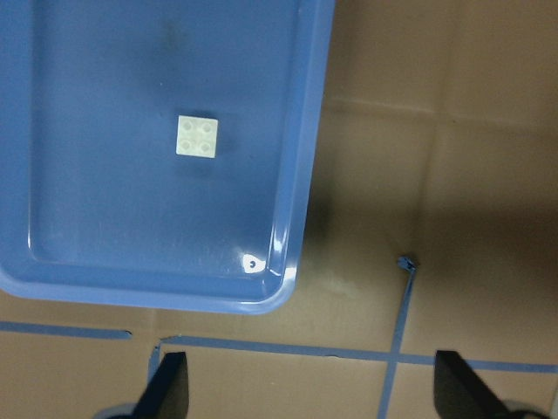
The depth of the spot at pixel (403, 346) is 43.6 cm.
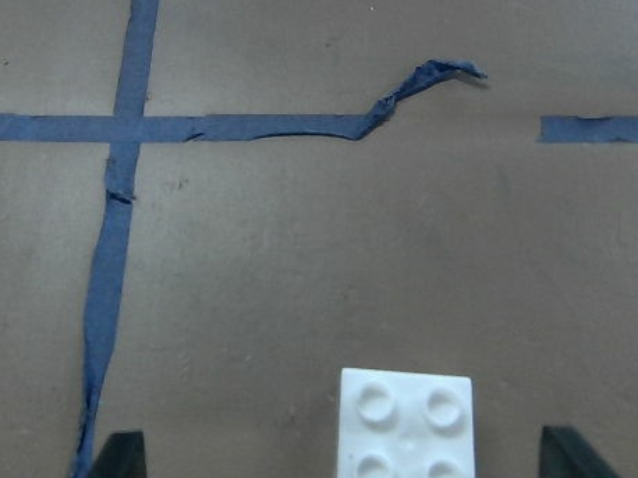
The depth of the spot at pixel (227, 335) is 18.6 cm.
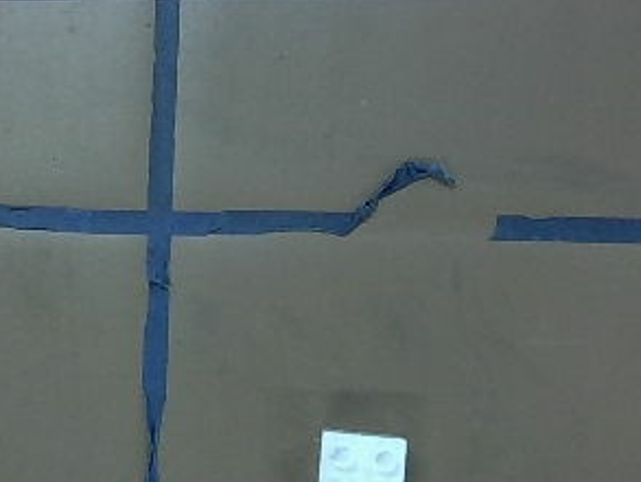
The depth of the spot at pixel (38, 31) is 42.2 cm.
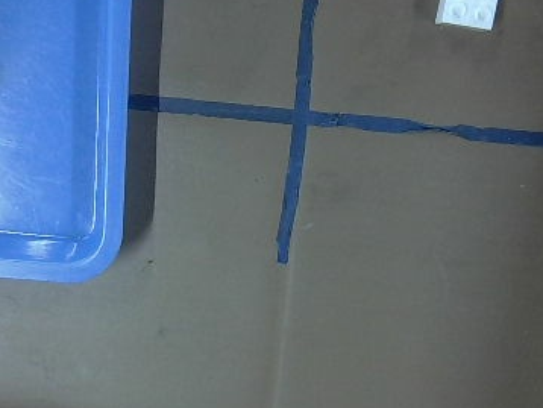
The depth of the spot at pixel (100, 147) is 46.4 cm.
